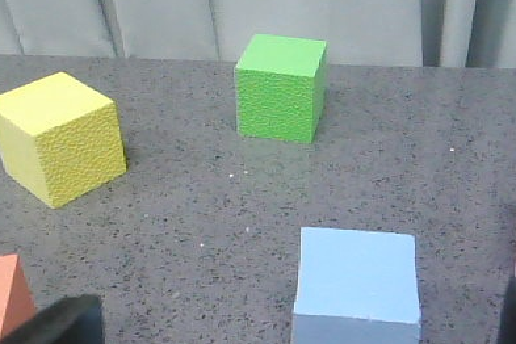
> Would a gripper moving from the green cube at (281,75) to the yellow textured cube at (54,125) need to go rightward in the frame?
No.
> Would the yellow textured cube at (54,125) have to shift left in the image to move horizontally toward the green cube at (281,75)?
No.
